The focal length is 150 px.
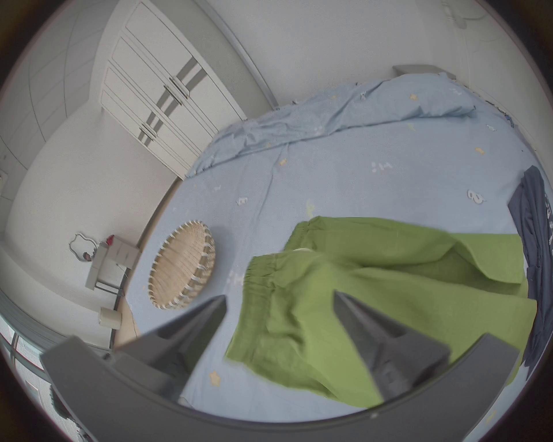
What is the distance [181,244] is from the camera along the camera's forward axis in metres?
0.475

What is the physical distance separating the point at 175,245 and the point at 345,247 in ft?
1.740

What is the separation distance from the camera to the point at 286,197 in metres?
0.387

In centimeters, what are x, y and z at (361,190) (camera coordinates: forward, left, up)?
(29.2, -18.5, 6.7)

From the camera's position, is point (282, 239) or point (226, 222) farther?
point (226, 222)

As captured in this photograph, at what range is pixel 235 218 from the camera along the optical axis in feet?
1.445

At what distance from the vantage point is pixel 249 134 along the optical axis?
0.663 metres

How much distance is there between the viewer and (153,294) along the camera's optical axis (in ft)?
1.095

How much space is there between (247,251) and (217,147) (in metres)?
0.733

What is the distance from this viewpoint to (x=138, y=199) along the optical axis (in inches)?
86.20

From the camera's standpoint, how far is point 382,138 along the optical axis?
33.5 centimetres

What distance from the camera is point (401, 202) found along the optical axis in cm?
23.5

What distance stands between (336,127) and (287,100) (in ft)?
3.879

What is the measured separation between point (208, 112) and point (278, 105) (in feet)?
2.299

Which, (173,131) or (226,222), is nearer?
(226,222)

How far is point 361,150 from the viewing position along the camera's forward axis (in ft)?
1.147

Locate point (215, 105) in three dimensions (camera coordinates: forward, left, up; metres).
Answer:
(0.943, 0.477, 0.916)

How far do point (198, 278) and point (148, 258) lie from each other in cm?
66.0

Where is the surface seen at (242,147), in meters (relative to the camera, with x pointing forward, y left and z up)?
(0.667, 0.160, 0.357)

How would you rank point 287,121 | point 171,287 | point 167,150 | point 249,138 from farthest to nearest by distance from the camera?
1. point 167,150
2. point 249,138
3. point 287,121
4. point 171,287

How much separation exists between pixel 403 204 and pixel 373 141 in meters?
0.227

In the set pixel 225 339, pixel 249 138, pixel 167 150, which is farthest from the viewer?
pixel 167 150

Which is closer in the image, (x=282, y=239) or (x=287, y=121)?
(x=282, y=239)
